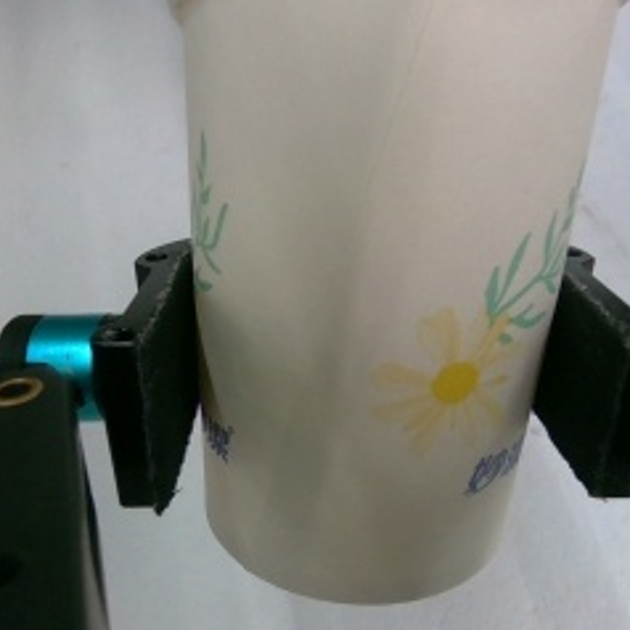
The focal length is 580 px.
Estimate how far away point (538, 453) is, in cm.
20.3
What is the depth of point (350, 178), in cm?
6.0
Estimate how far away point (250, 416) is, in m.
0.07
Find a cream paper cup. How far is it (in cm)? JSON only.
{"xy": [393, 109], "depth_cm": 5.7}
